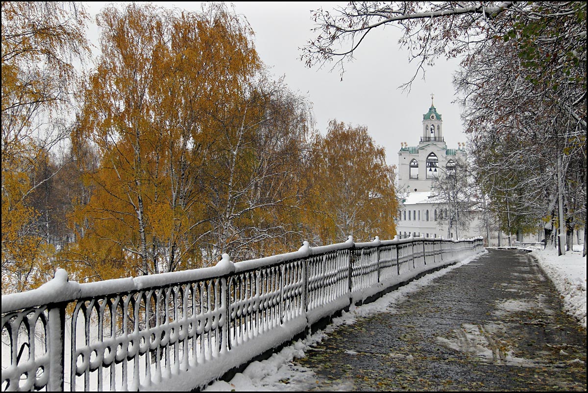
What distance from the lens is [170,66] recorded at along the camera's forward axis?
16609 mm

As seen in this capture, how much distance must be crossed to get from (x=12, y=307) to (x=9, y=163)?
11568 millimetres

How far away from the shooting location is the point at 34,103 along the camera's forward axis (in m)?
12.9

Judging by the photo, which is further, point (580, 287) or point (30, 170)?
point (30, 170)

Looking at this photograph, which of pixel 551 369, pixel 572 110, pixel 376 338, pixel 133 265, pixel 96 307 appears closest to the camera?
pixel 96 307

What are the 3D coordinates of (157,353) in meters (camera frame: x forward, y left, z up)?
(4.04, 1.11, -1.27)

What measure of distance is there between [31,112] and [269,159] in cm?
888

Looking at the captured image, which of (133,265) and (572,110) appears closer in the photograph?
(572,110)

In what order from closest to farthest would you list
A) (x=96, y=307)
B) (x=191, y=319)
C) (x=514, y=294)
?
(x=96, y=307) → (x=191, y=319) → (x=514, y=294)

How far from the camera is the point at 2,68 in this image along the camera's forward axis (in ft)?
37.1

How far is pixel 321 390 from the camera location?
16.2 ft

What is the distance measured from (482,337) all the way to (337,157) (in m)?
33.2

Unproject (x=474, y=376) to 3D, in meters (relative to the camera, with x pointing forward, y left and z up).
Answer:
(5.48, -1.98, -1.98)

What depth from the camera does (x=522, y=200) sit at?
32.7m

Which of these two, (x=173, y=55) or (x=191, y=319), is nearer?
(x=191, y=319)

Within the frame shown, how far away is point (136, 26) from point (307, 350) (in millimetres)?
14341

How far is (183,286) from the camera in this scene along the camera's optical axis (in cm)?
450

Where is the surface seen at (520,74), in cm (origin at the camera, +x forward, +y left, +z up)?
(988, -448, 241)

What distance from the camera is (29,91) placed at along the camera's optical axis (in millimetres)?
12625

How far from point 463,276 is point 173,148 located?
11250mm

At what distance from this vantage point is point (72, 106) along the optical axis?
1416 cm

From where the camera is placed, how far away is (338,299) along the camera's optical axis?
8656 mm

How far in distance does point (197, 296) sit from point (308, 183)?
10918 mm
